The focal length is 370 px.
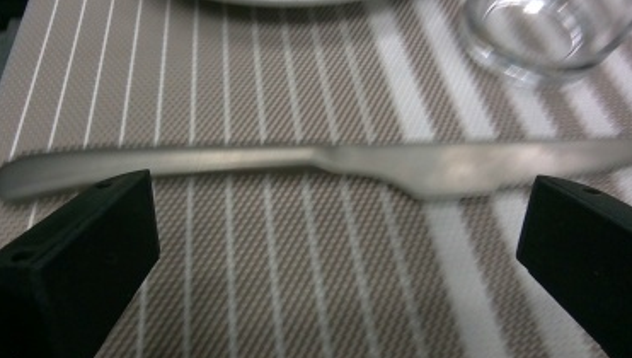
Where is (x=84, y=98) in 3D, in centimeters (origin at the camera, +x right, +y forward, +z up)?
(-9.0, 14.0, 3.2)

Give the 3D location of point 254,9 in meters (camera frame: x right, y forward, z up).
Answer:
(-0.028, 0.165, 0.077)

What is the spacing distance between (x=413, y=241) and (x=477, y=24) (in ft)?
0.348

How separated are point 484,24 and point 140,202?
0.518 ft

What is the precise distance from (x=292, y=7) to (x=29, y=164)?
0.396 ft

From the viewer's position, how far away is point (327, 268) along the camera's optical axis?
11.3 cm

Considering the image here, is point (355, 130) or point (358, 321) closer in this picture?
point (358, 321)

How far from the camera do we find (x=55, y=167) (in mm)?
119

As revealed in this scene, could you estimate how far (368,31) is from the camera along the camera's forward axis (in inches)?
6.29

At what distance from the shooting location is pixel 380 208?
0.123m

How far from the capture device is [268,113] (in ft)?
0.455

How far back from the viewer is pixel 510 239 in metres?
0.119

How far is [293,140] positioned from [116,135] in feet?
0.214

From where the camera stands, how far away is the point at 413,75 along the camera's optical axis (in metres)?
0.149

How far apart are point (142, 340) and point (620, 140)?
169mm

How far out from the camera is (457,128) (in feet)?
0.452

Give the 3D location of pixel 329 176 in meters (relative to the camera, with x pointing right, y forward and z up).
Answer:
(0.005, 0.127, 0.001)

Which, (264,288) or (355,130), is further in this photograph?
(355,130)

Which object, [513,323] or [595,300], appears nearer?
[595,300]

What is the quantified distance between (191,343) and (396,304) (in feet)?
0.195

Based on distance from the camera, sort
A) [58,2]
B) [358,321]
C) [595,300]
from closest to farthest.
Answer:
[595,300]
[358,321]
[58,2]

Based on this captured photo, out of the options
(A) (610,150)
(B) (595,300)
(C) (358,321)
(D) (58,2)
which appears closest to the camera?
(B) (595,300)

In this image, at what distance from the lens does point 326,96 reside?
0.143 m
